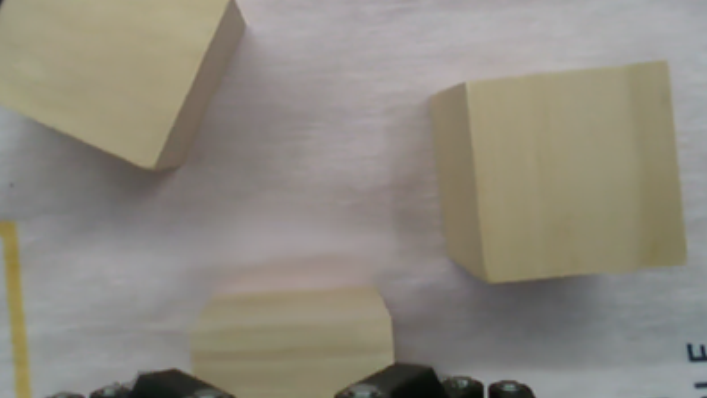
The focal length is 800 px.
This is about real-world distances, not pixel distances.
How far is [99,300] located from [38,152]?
5.8 centimetres

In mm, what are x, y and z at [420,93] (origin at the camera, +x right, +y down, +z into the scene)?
(24, -38, 295)

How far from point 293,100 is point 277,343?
3.68 inches

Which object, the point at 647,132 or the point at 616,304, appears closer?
the point at 647,132

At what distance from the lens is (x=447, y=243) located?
0.966 ft

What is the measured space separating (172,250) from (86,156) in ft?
0.153

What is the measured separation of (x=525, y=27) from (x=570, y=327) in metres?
0.110

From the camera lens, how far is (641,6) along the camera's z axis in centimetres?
29.6

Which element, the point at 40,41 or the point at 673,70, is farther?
the point at 673,70

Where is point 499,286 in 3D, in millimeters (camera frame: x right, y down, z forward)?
(53, 32, 301)

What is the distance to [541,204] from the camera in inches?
9.50

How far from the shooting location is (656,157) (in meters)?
0.242

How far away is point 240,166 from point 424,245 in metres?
0.073

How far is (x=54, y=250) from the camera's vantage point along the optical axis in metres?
0.290

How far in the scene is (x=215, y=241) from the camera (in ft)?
0.962

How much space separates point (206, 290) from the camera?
294 millimetres

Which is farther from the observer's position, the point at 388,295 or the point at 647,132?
the point at 388,295

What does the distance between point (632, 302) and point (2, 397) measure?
0.231 m

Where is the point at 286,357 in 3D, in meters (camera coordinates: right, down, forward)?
(-0.020, 0.047, 0.241)

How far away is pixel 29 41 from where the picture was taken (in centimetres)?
22.8

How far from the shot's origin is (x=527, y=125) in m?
0.240
